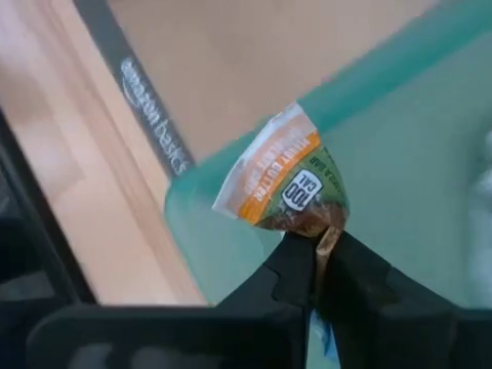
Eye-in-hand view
(1) What's the range from the camera to the orange-and-white bar at x=279, y=178?
Solution: 8.9 cm.
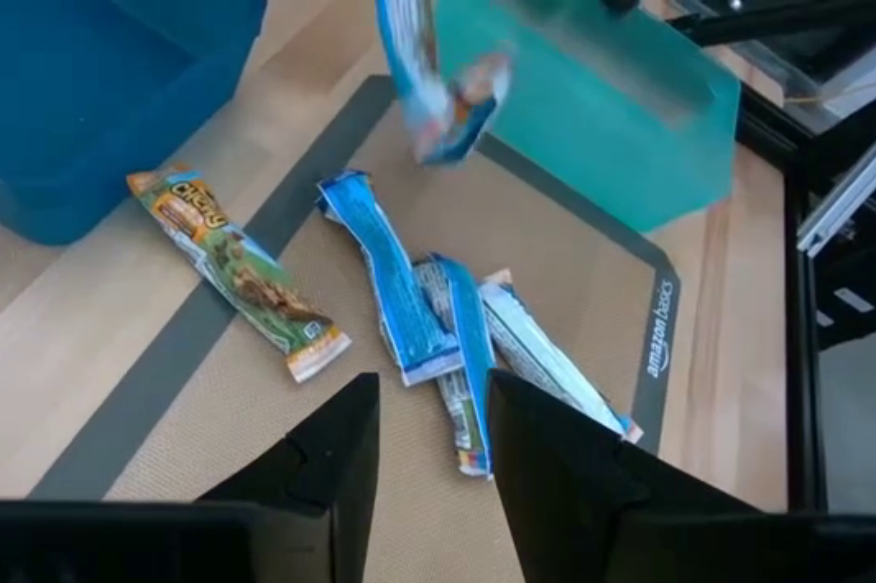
(2) What's the range from the camera to the brown bar at x=239, y=270?
Solution: 27.3 cm.
